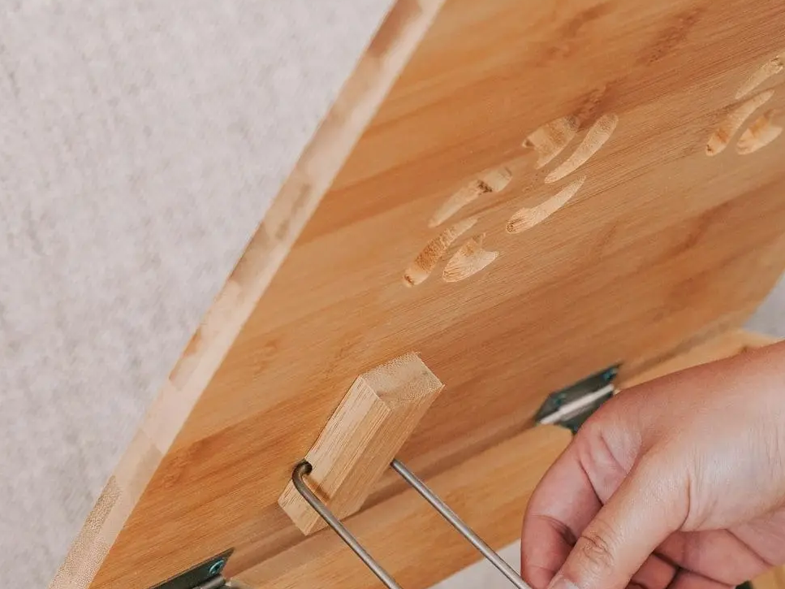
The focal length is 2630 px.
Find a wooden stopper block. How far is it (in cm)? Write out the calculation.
Position in the image: (363, 438)
Edge pixels: (297, 527), (421, 360)
Apparent size = √((421 − 297)² + (527 − 360)²) = 208 px
Real size ≈ 5.8 cm
Depth = focal length × real size / apparent size = 2630 × 5.8 / 208 = 73.3 cm
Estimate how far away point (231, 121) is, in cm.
97.0
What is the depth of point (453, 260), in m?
0.720
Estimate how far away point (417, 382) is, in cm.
73.8
